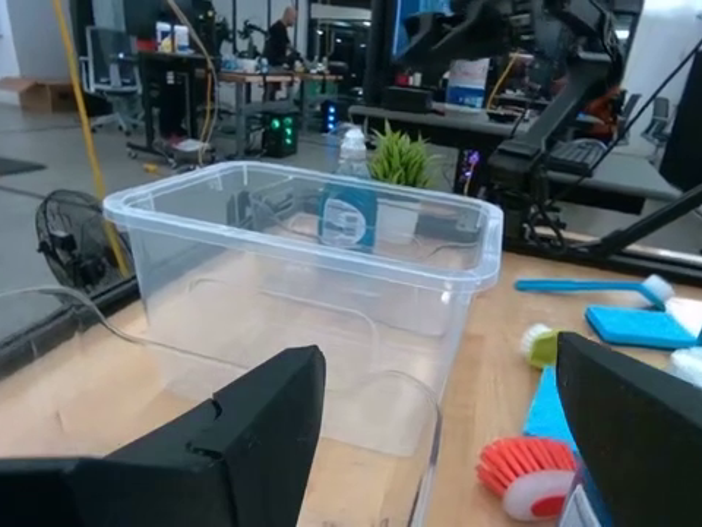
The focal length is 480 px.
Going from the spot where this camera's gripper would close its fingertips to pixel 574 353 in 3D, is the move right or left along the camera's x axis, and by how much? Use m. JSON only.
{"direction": "right", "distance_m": 0.025}

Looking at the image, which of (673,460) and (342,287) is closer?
(673,460)

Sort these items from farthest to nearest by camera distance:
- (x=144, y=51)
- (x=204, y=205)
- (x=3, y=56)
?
(x=3, y=56)
(x=144, y=51)
(x=204, y=205)

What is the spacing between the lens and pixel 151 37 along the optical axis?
4290 mm

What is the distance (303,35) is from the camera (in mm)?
4855

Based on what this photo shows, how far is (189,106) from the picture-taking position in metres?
4.512

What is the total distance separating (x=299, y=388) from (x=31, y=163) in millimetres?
5077

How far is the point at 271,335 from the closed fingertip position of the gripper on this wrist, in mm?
217

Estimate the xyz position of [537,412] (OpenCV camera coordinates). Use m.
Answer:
(0.145, 0.115, 0.354)

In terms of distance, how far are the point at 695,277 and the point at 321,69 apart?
191.64 inches

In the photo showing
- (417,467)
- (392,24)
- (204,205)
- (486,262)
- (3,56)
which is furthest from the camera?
(3,56)

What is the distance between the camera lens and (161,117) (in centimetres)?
457.4

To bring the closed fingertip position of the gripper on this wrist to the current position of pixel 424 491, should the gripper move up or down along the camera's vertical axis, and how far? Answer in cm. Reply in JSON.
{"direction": "down", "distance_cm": 12.6}

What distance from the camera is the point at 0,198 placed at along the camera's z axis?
358.7cm

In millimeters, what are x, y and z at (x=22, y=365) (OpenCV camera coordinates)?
(-255, 80, 389)

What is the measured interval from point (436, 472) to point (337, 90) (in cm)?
538.6

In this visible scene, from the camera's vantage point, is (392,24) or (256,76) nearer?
(392,24)

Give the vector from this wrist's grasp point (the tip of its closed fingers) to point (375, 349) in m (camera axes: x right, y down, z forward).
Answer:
(-0.005, 0.032, 0.182)

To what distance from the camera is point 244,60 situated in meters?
4.498

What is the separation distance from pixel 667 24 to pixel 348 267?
5518 millimetres

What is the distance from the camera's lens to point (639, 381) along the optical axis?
0.074 meters

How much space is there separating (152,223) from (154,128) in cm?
478.1

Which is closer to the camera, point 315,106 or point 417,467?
point 417,467

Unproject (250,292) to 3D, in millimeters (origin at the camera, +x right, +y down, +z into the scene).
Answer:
(-61, 18, 300)

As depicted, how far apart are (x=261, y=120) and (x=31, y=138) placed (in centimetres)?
235.4

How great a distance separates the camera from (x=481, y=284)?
24.9 centimetres

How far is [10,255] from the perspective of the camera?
9.034 ft
